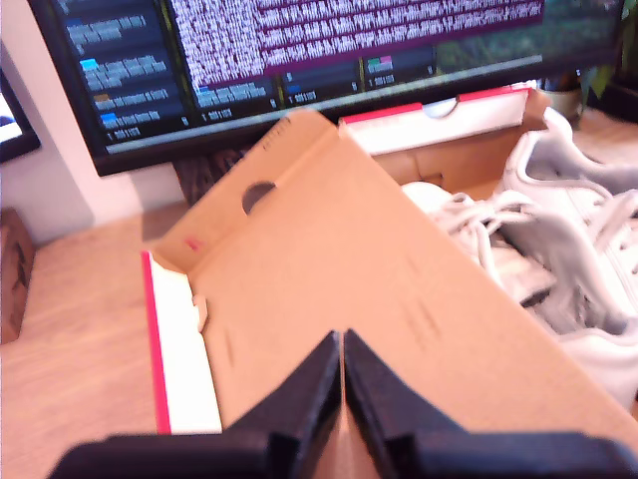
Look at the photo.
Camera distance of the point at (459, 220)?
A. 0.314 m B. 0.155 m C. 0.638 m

A. 0.314 m

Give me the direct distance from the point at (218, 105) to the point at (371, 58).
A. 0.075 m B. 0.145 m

B. 0.145 m

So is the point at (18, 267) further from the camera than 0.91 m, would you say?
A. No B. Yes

A. No

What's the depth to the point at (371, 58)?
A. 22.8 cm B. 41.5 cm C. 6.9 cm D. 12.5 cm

B. 41.5 cm

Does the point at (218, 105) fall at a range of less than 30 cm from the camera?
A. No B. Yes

A. No

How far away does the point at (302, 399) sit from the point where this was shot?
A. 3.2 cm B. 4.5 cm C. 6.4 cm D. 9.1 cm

D. 9.1 cm

